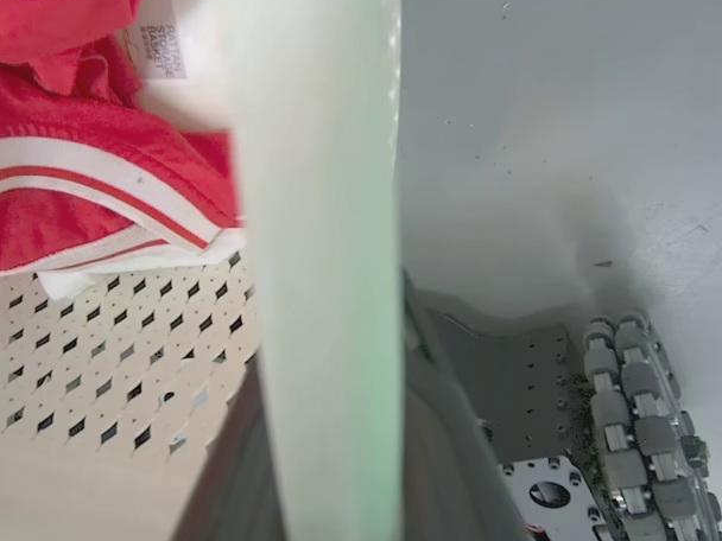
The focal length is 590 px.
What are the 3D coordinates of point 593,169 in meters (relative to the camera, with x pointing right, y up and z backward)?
(0.167, 0.074, -0.428)

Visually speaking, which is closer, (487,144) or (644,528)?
(644,528)

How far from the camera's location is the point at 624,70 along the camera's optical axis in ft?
1.279

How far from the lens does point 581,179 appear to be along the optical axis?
0.434 meters

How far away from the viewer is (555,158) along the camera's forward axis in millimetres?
432

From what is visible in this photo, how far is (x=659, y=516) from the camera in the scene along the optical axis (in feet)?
1.140

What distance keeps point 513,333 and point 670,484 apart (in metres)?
0.184

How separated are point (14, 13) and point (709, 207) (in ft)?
1.410

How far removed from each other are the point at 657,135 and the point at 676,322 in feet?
0.501

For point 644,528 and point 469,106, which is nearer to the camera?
point 644,528

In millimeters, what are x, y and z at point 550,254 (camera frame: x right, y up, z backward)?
(148, 13, -470)

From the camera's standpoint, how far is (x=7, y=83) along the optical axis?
0.202 metres

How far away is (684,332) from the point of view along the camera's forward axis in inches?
18.53

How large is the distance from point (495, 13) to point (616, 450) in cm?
28.8

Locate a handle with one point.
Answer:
(324, 178)

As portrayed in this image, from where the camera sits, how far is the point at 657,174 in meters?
0.417

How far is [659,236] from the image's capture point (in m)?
0.438
